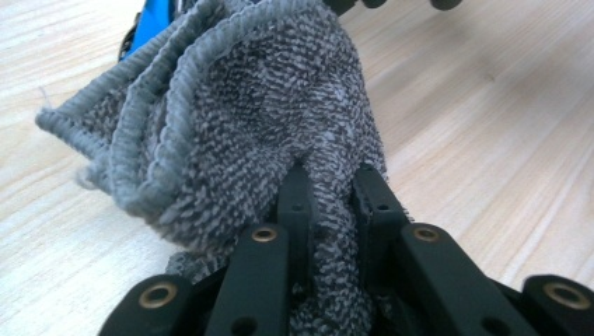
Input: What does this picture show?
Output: It shows a black gripper holding a folded grey cloth over a light wood-grain surface.
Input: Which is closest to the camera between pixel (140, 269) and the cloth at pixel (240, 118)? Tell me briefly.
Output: The cloth at pixel (240, 118), I think.
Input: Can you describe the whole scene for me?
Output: A black gripper is pinching a bunched, fuzzy grey cloth with a stitched edge. Beneath it is a pale surface with a wood-grain pattern. Part of something blue and black shows behind the cloth at the top.
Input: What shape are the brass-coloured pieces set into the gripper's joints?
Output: They are round, like small rings.
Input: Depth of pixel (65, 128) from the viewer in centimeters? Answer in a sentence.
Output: The depth is 6.8 centimetres.
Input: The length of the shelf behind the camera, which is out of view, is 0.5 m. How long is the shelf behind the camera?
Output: The shelf behind the camera is 0.5 m long.
